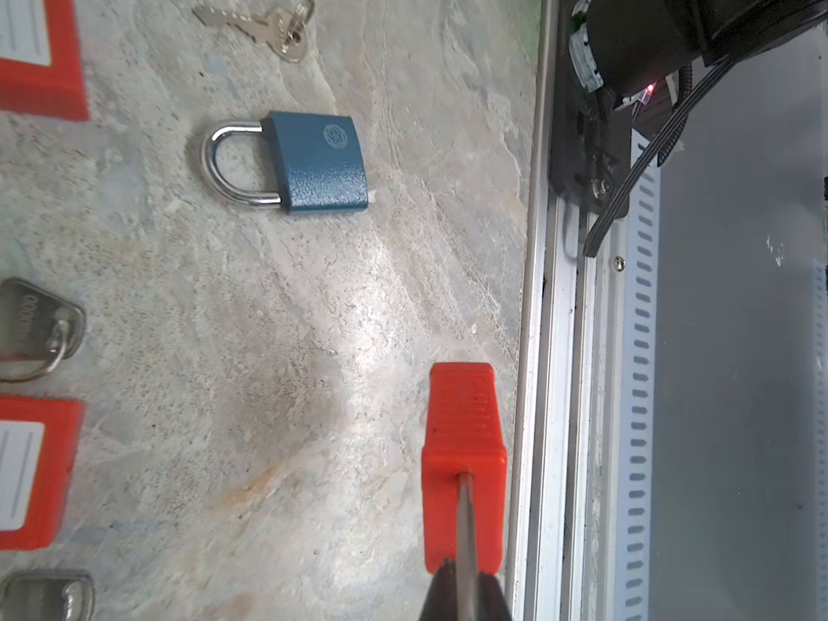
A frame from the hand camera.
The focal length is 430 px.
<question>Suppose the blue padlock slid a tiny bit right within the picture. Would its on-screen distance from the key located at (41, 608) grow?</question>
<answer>yes</answer>
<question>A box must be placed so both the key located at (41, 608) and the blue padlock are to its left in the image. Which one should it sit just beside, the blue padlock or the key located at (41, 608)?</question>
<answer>the blue padlock</answer>
